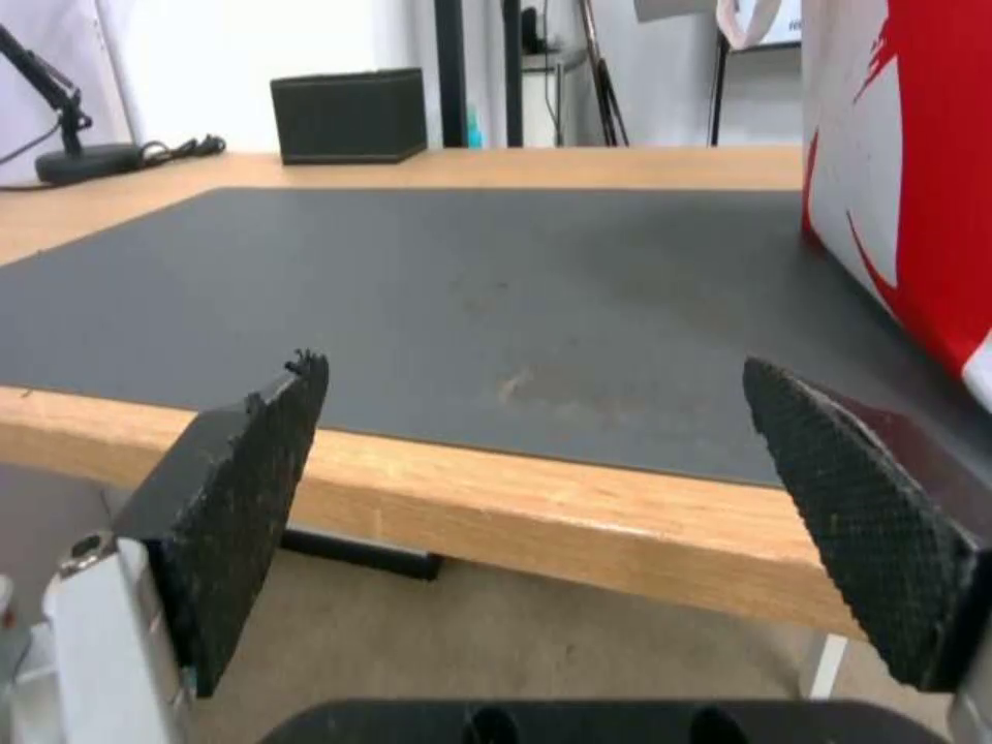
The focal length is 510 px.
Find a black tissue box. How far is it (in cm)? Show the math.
Position in the image: (363, 117)
Edge pixels: (277, 124), (424, 113)
Apparent size = √((424 - 277)² + (124 - 113)²) = 147 px
Physical size ≈ 22.1 cm
Distance = focal length × physical size / apparent size = 510 × 22.1 / 147 = 76.7 cm
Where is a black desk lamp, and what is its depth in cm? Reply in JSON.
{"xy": [70, 166], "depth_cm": 78.0}
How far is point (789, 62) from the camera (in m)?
2.567
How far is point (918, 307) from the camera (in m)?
0.251
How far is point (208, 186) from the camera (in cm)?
70.5
